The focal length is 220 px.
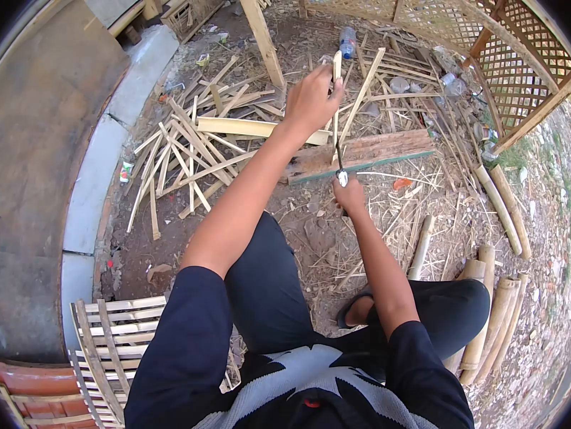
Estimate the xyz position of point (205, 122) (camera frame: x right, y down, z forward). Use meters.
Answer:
(-0.322, -0.376, 0.792)

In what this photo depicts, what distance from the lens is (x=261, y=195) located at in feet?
1.03

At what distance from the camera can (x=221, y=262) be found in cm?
29.2

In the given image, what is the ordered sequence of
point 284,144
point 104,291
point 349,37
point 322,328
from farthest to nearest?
point 349,37
point 104,291
point 322,328
point 284,144

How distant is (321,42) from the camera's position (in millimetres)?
969

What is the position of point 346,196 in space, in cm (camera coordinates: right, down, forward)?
(14.6, -4.3, 51.3)

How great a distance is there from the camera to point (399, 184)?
2.625 ft

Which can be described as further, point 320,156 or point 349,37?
point 349,37

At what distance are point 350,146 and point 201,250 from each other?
694mm

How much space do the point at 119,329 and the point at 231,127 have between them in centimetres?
88.3

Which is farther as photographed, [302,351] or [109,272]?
[109,272]

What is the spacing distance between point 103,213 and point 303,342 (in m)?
0.99

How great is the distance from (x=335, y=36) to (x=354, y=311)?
1.42 metres

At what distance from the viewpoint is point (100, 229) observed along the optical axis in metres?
0.76

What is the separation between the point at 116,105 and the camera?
67.3cm

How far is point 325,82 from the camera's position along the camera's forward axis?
29.2 cm

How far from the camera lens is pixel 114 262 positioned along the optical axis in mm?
773

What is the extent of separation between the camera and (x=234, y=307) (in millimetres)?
374

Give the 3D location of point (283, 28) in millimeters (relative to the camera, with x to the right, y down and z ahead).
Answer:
(-13, -1176, 1012)

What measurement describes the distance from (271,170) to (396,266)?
11.63 inches

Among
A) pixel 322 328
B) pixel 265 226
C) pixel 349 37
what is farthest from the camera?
pixel 349 37

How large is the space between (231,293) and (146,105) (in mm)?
1066

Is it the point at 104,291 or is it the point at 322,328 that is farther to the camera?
the point at 104,291
